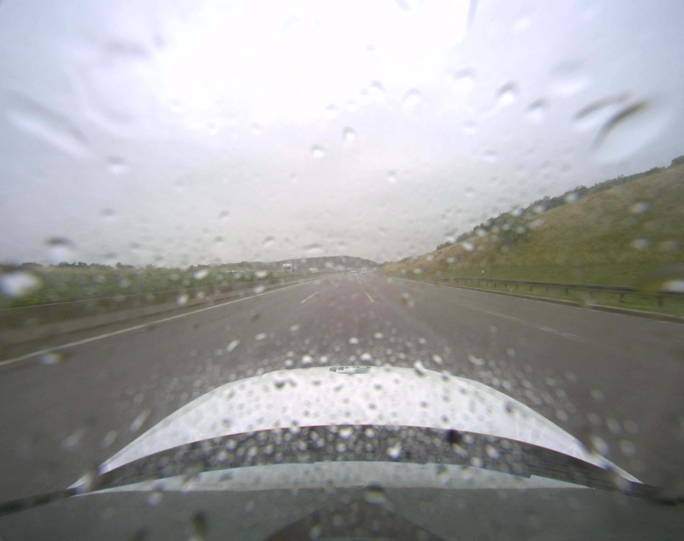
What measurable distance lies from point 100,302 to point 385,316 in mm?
8689

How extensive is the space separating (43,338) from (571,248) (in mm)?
27313

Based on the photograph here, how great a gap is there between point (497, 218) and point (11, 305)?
36.4 metres

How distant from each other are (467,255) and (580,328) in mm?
33430

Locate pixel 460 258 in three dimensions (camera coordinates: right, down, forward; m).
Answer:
(17.44, -1.53, 39.09)

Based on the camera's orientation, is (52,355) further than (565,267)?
No

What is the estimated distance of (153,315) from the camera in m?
9.20

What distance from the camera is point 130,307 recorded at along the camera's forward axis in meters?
8.66

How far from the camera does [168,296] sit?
414 inches

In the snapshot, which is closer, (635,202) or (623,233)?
(623,233)

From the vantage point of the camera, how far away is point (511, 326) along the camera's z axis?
6.80m

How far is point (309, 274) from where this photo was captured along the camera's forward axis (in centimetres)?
4500

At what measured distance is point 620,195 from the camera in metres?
21.9

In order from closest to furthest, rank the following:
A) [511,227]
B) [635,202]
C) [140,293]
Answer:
[140,293]
[635,202]
[511,227]

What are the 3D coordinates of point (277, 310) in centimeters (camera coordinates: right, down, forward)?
(-273, 163, 1008)

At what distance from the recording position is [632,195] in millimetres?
20048

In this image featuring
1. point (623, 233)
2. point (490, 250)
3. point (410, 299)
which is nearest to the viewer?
point (410, 299)

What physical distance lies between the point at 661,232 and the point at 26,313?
26.2 m

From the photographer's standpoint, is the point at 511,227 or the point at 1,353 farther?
the point at 511,227

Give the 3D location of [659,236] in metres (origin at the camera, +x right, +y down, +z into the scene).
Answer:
(16.86, -1.71, 13.82)

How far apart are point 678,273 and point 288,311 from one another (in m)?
17.1

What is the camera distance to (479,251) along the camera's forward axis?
36.3 metres

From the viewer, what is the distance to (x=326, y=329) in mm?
6807
